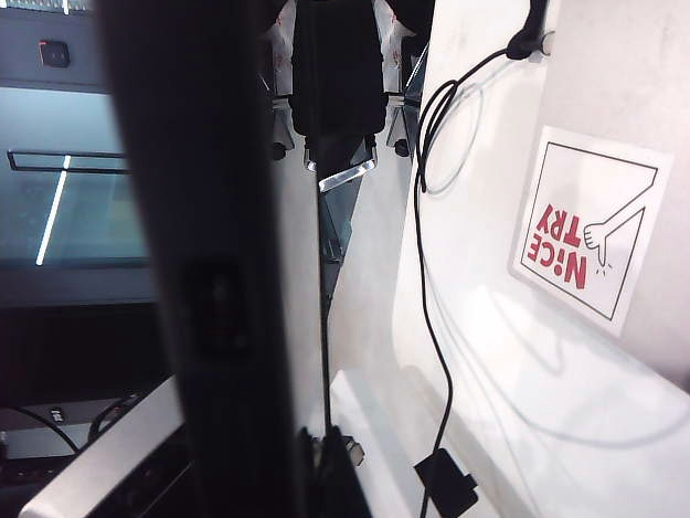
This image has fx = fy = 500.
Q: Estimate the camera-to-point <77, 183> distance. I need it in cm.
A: 325.4
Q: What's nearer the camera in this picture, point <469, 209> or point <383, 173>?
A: point <469, 209>
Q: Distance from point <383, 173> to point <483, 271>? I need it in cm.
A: 168.6
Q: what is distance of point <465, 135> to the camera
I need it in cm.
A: 40.5
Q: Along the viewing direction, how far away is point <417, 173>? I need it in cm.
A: 48.6
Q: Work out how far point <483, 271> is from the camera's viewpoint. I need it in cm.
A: 38.1
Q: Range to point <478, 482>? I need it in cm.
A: 40.1
